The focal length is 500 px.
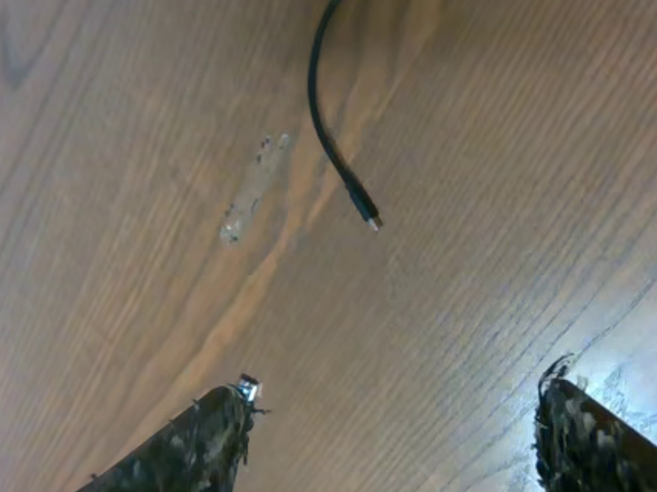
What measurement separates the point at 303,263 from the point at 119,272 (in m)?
0.15

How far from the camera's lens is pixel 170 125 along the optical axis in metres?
0.34

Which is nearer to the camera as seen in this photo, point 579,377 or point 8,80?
point 579,377

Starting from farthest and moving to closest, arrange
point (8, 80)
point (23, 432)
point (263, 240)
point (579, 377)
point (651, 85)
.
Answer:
1. point (23, 432)
2. point (8, 80)
3. point (263, 240)
4. point (579, 377)
5. point (651, 85)

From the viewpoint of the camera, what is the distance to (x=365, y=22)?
0.27 metres

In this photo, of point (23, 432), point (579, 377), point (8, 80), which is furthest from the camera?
point (23, 432)

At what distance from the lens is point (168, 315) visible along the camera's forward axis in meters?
0.36

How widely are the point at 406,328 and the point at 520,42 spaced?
0.16 metres

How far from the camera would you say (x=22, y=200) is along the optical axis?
0.41 metres

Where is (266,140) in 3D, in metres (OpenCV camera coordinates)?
(-0.036, -0.063, 0.308)

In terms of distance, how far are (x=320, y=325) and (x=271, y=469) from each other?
11.2 cm

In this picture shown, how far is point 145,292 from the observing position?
0.36m

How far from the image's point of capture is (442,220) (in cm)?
26.8

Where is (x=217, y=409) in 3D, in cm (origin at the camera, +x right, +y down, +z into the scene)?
(-1.9, 2.9, 9.0)

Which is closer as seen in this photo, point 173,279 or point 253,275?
point 253,275

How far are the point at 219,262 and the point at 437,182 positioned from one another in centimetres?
15.3

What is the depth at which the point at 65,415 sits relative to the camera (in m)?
0.42

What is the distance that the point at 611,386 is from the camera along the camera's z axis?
0.24m

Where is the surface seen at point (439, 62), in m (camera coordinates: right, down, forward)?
(0.058, -0.096, 0.258)

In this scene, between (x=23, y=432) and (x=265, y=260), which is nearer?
(x=265, y=260)

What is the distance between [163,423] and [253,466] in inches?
3.04

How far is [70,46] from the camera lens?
0.36 m

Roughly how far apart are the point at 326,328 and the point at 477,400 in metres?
0.10
